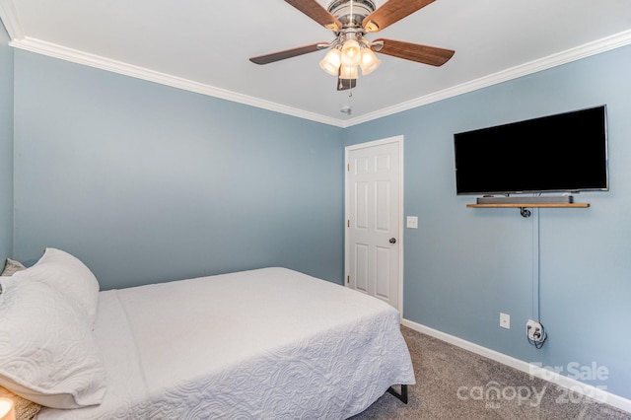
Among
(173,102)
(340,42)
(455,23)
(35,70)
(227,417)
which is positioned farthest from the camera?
(173,102)

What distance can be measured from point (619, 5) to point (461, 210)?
5.38 ft

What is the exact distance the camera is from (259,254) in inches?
125

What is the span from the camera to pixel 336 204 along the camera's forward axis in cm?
385

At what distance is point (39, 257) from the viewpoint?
6.84ft

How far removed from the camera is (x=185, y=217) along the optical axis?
8.82 feet

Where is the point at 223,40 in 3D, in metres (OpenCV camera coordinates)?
(-0.64, -1.17, 2.00)

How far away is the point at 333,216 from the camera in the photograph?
3820 mm

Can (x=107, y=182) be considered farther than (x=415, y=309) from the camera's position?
No

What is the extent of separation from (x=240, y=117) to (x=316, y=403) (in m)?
2.62

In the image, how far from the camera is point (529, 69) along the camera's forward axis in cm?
227

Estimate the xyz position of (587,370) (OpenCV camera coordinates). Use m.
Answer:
(1.92, 1.13, 2.05)

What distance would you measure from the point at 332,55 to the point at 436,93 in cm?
184

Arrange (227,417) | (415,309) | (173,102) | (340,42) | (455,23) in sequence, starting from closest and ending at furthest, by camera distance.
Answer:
(227,417) < (340,42) < (455,23) < (173,102) < (415,309)

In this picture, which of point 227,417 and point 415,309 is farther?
point 415,309

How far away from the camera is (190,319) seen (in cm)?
170

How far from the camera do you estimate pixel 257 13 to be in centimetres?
171

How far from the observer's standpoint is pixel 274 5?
1630 millimetres

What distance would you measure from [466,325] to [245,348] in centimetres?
224

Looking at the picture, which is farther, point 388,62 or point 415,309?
point 415,309

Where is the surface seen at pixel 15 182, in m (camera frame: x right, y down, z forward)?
(-2.09, -0.19, 2.01)

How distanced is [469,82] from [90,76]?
318 centimetres

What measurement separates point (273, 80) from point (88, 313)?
2.20 meters
